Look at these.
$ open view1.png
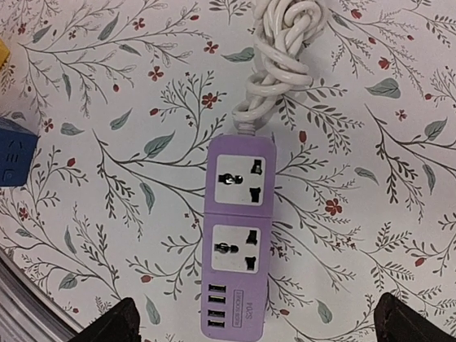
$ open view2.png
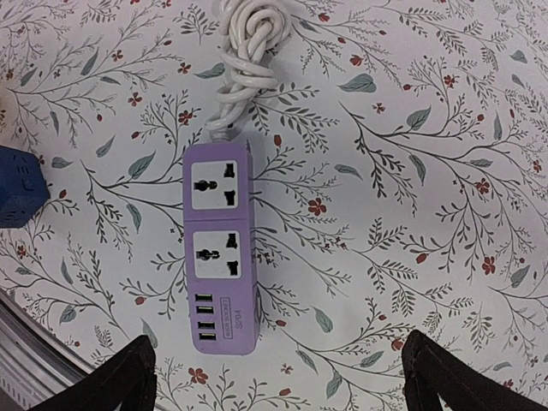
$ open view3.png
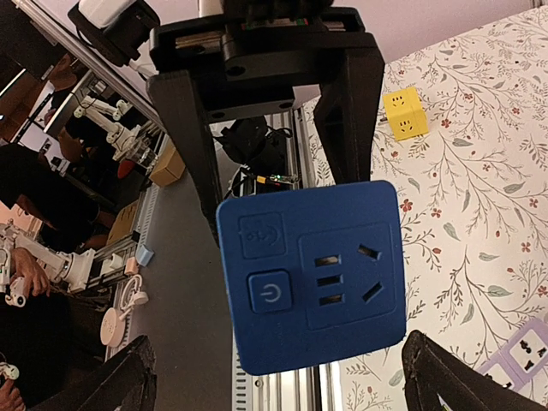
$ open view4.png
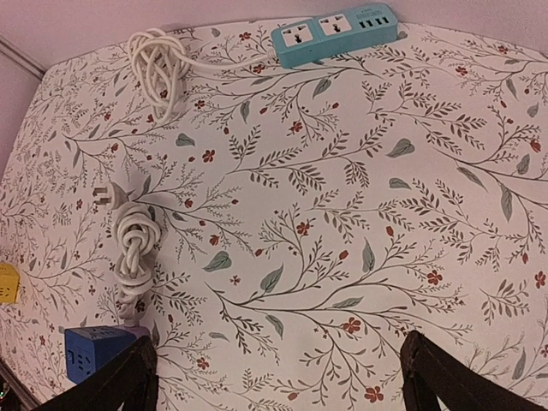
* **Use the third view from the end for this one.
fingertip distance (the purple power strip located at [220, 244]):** 12 cm
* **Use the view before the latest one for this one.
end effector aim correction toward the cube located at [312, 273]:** right 1 cm; up 3 cm
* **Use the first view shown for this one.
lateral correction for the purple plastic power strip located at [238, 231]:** left
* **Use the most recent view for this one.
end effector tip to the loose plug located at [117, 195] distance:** 29 cm
